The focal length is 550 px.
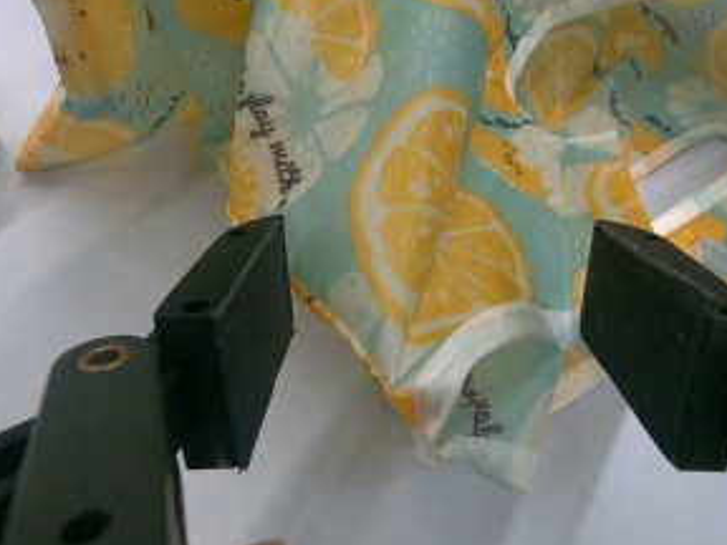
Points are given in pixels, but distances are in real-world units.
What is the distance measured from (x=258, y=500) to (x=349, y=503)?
24mm

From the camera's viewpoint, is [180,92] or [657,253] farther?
[180,92]

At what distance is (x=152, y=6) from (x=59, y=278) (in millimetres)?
90

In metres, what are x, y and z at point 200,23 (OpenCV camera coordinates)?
(-0.039, -0.060, 0.135)

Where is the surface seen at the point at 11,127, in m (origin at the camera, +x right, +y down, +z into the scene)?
(-0.126, -0.052, 0.204)

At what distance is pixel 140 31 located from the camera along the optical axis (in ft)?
0.499

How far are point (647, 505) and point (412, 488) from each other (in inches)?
2.83

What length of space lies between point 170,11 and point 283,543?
0.135m

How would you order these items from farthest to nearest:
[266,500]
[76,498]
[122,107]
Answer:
[122,107] → [266,500] → [76,498]

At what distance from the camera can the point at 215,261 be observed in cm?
8.9

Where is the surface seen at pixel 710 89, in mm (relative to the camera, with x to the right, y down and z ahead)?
(155, -82, 233)

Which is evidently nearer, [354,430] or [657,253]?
[657,253]

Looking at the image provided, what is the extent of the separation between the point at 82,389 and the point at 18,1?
0.241 meters

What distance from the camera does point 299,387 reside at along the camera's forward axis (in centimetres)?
16.7

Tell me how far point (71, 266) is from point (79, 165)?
42mm

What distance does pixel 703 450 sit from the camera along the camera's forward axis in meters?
0.075

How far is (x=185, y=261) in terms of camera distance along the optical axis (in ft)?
0.606

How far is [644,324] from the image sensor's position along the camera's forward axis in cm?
8.4

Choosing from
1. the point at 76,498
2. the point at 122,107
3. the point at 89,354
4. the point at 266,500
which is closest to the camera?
the point at 76,498

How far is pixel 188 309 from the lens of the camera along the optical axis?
78 millimetres

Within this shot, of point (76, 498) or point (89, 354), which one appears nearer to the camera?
point (76, 498)

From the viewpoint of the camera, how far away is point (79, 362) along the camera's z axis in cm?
7.2

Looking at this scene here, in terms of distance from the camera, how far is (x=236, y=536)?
0.144m
